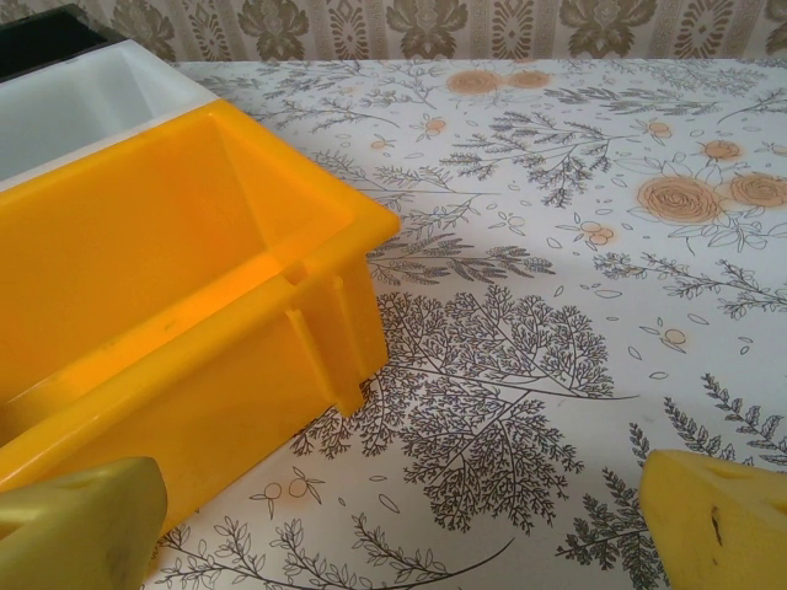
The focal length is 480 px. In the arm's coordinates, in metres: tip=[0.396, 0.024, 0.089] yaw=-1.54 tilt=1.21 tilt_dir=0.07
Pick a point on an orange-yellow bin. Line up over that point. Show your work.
Orange-yellow bin: pixel (189, 310)
Going straight down, the gripper lands at: (427, 576)
Error right in the image ≈ -0.104 m
Error up in the image ≈ 0.112 m
Image right, in the arm's axes = (cos(yaw), sin(yaw)) = (cos(-1.54), sin(-1.54)) = (0.031, -1.000)
Image up, in the arm's axes = (-sin(yaw), cos(yaw)) = (1.000, 0.031)
Move = error right * image right + error up * image up = -0.104 * (0.031, -1.000) + 0.112 * (1.000, 0.031) = (0.109, 0.107) m
New position = tip + move = (0.396, 0.024) + (0.109, 0.107) = (0.505, 0.131) m
Length of the move = sqrt(0.109^2 + 0.107^2) = 0.153 m
Already lined up (within 0.02 m)? 0.153 >= 0.02, so no
